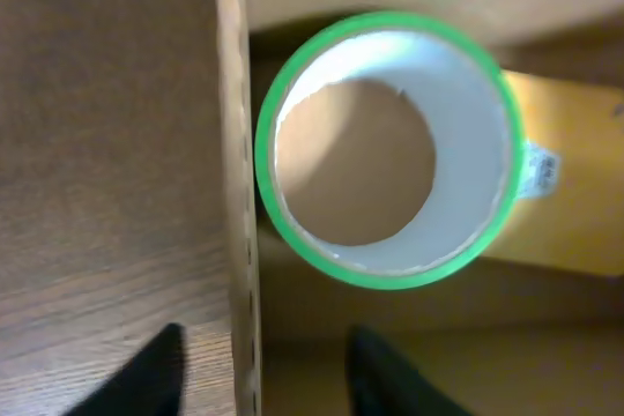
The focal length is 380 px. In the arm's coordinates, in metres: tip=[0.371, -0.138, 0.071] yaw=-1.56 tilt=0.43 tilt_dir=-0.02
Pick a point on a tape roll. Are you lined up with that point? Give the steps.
Tape roll: pixel (402, 50)
Where the gripper would land: (267, 278)
Offset right in the picture: about 0.046 m
Offset up in the picture: about 0.088 m
Picture right, in the arm's axes = (cos(yaw), sin(yaw)) = (cos(-1.56), sin(-1.56)) = (0.011, -1.000)
Picture up, in the arm's axes = (-sin(yaw), cos(yaw)) = (1.000, 0.011)
Move = offset right * picture right + offset up * picture up = 0.046 * (0.011, -1.000) + 0.088 * (1.000, 0.011) = (0.089, -0.045) m
Goal = tip + move = (0.371, -0.138) + (0.089, -0.045) = (0.460, -0.183) m
Length of the move = sqrt(0.089^2 + (-0.045)^2) = 0.100 m
Lined up (within 0.02 m)? 0.100 >= 0.02, so no
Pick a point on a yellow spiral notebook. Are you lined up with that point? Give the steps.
Yellow spiral notebook: pixel (572, 230)
Where the gripper would land: (267, 278)
Offset right in the picture: about 0.132 m
Offset up in the picture: about 0.024 m
Picture right, in the arm's axes = (cos(yaw), sin(yaw)) = (cos(-1.56), sin(-1.56)) = (0.011, -1.000)
Picture up, in the arm's axes = (-sin(yaw), cos(yaw)) = (1.000, 0.011)
Move = offset right * picture right + offset up * picture up = 0.132 * (0.011, -1.000) + 0.024 * (1.000, 0.011) = (0.025, -0.132) m
Goal = tip + move = (0.371, -0.138) + (0.025, -0.132) = (0.396, -0.270) m
Length of the move = sqrt(0.025^2 + (-0.132)^2) = 0.134 m
Lined up (within 0.02 m)? 0.134 >= 0.02, so no
